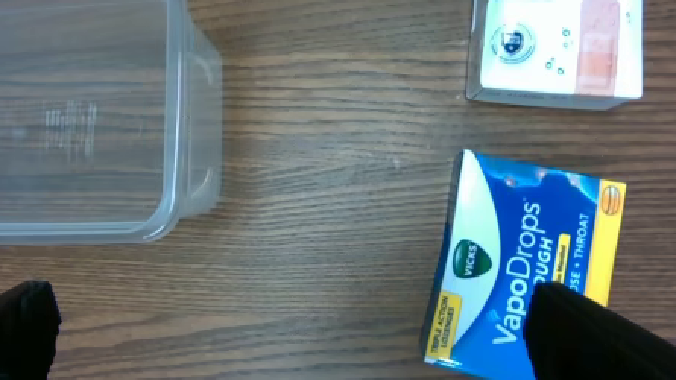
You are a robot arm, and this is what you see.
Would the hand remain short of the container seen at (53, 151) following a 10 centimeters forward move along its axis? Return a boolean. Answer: true
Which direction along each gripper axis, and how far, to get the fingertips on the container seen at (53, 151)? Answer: 16.1 centimeters left; 8.5 centimeters down; 23.1 centimeters forward
